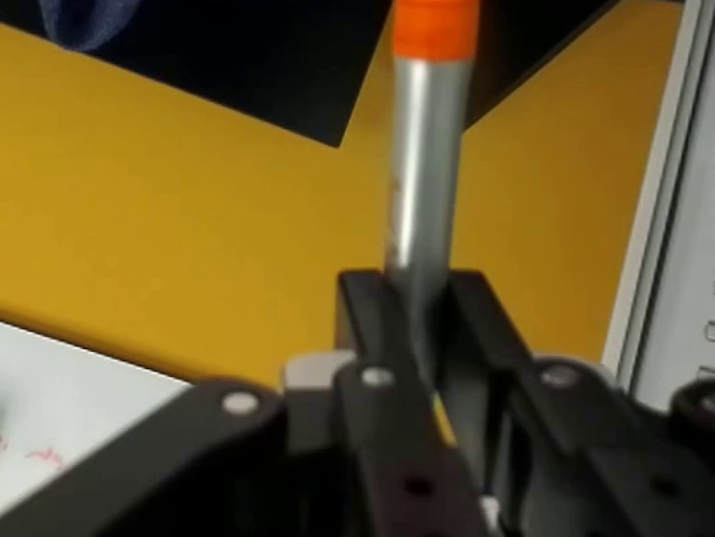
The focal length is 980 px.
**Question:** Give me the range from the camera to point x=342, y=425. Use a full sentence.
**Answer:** Point x=342, y=425 sits 0.12 meters from the camera.

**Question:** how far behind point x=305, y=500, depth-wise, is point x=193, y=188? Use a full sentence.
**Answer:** How much farther point x=193, y=188 is than point x=305, y=500 from the camera: 1.50 meters.

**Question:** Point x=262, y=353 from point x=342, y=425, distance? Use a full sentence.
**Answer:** The 3D distance between point x=262, y=353 and point x=342, y=425 comes to 1.43 meters.

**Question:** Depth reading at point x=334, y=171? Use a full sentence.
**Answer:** The camera is separated from point x=334, y=171 by 1.60 meters.

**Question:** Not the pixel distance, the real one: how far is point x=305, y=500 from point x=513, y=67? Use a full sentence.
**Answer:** The Euclidean distance from point x=305, y=500 to point x=513, y=67 measures 0.96 meters.

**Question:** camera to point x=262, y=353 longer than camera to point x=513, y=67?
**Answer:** Yes

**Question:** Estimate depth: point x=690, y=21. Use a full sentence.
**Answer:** The camera depth at point x=690, y=21 is 1.20 meters.

